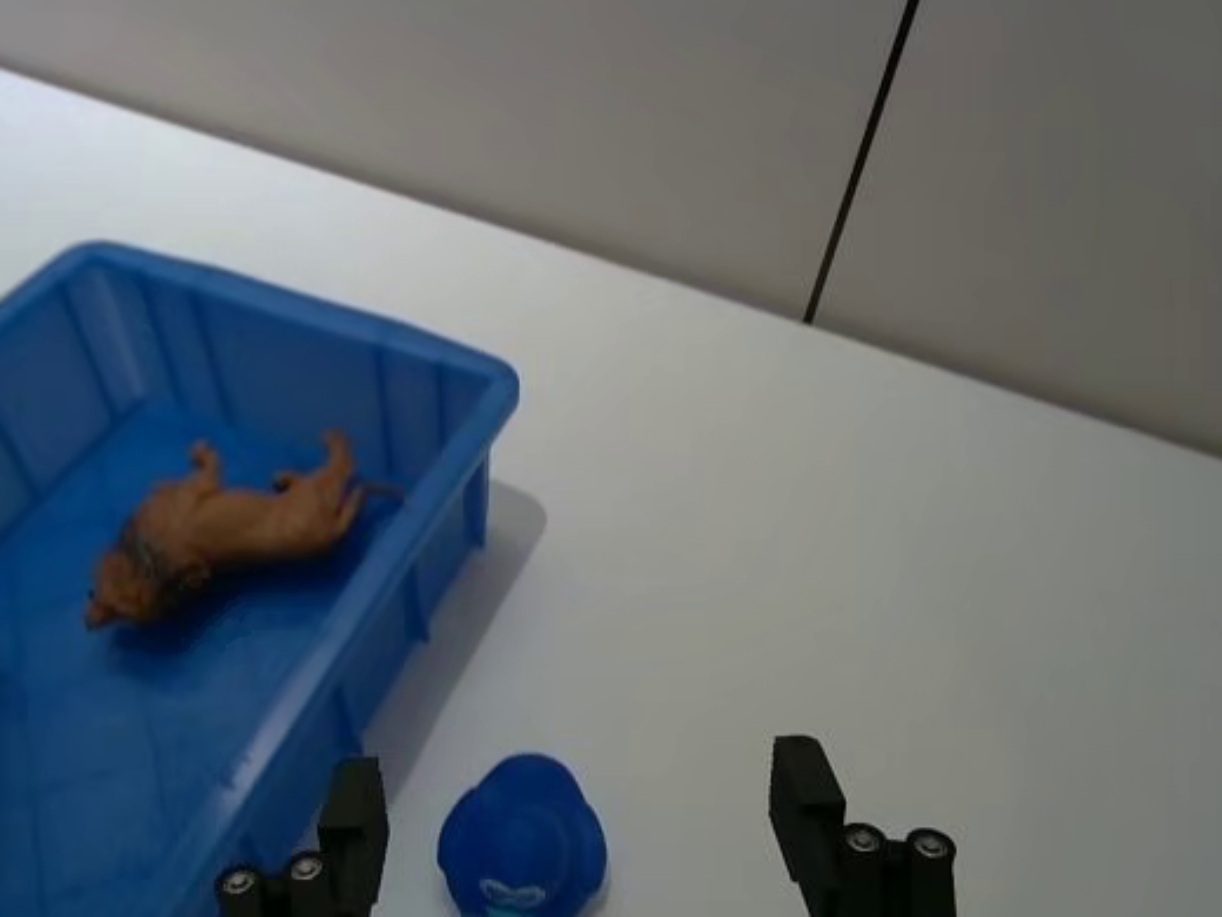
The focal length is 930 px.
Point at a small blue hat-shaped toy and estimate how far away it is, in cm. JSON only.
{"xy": [520, 840], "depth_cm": 23.8}
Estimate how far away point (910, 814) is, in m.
0.289
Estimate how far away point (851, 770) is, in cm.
29.8
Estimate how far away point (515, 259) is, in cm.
46.5
